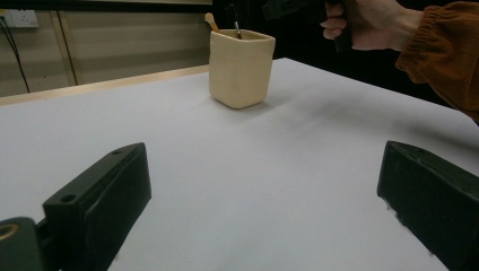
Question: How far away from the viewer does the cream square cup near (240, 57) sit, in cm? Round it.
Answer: It's about 35 centimeters away.

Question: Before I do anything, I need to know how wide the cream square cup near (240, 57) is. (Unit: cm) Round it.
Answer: Around 10 centimeters across.

